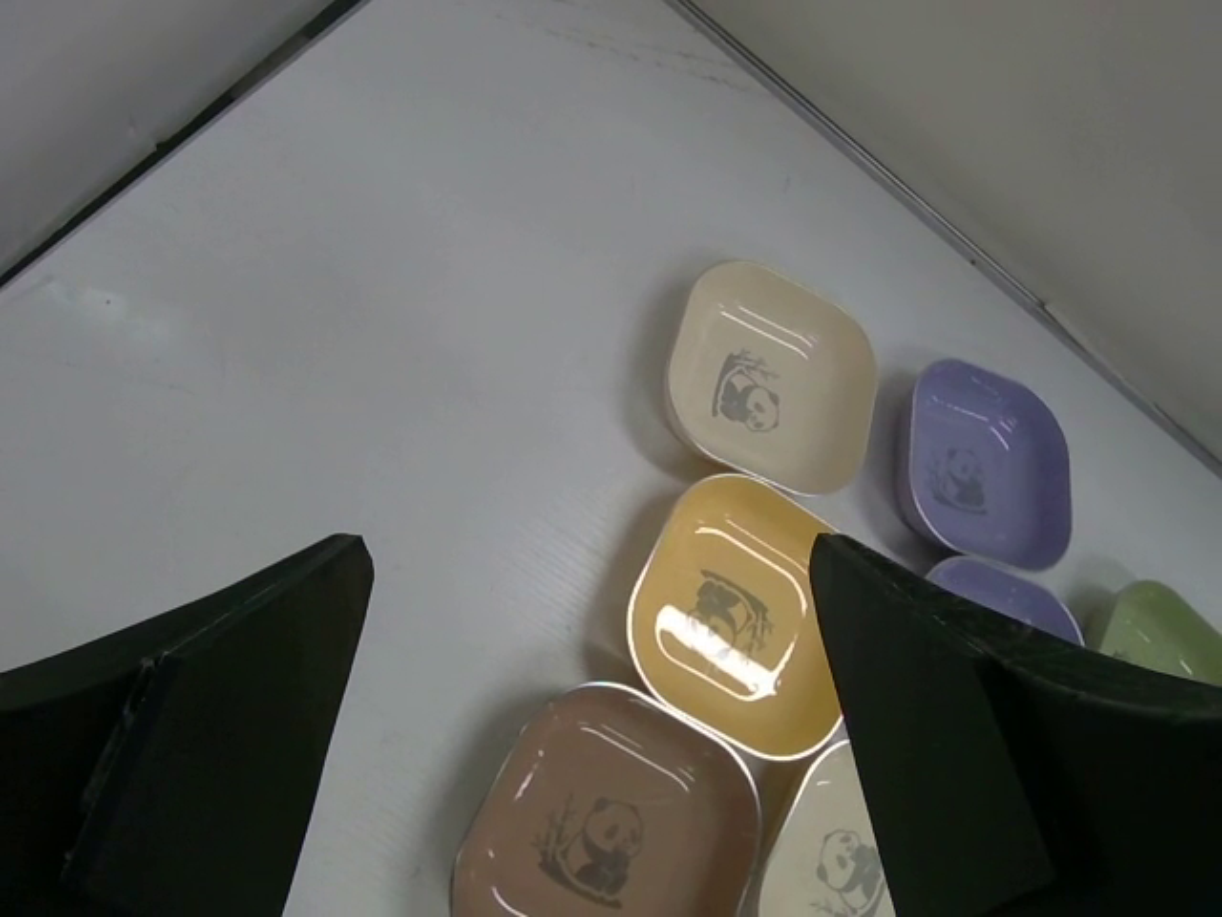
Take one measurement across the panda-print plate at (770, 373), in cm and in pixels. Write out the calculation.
Real size ~ 14.1 cm
Edge pixels: (676, 338), (871, 417)
Size in pixels = sqrt((871 - 676)**2 + (417 - 338)**2) = 210 px
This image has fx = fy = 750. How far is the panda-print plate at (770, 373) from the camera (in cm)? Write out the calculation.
Depth = focal length * real size / size in pixels = 750 * 14.1 / 210 = 50.4 cm
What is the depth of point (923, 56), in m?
0.537
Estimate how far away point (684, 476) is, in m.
0.463
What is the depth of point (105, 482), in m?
0.353
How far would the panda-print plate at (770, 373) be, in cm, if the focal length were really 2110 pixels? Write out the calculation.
Depth = focal length * real size / size in pixels = 2110 * 14.1 / 210 = 141.7 cm
